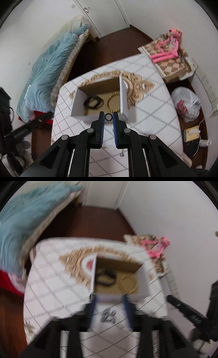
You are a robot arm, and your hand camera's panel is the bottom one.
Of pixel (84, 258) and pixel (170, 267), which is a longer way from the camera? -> pixel (170, 267)
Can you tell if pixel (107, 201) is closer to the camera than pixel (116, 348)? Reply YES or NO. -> NO
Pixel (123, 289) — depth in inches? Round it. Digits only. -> 12
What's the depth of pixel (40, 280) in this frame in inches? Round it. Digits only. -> 9
